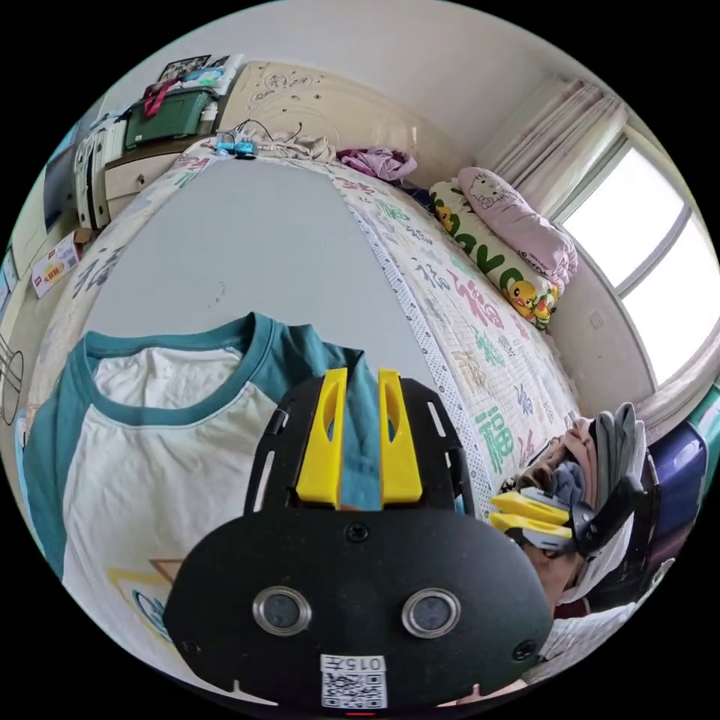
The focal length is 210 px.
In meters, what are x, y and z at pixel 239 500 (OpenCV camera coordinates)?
(-0.100, 0.108, 0.131)

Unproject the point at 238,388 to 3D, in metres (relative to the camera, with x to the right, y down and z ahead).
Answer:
(-0.114, 0.021, 0.172)

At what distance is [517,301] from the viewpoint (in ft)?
2.673

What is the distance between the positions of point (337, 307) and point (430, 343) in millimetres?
171

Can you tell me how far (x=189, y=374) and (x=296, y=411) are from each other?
5.83 inches

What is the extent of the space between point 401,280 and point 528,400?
440 millimetres

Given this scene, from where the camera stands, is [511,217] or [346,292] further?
[511,217]

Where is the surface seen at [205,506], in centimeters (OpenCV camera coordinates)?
(-12.5, 11.1, 11.6)

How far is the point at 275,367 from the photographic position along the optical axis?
0.653 feet

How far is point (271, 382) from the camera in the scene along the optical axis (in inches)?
7.50

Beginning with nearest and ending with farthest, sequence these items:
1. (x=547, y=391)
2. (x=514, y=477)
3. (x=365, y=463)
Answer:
(x=365, y=463) → (x=514, y=477) → (x=547, y=391)

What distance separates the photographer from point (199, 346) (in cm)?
17.0

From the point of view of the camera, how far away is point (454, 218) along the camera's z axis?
96.9 cm

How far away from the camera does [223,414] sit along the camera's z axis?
0.514ft

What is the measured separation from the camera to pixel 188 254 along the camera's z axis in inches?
8.59

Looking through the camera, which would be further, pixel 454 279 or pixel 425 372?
pixel 454 279

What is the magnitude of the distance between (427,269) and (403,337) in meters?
0.323

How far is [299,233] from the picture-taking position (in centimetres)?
35.1

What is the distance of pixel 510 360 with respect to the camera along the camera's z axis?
49.6 centimetres

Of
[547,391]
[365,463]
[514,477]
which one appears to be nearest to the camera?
[365,463]

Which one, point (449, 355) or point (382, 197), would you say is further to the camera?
point (382, 197)

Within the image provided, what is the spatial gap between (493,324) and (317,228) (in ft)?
1.785

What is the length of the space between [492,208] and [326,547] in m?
1.357
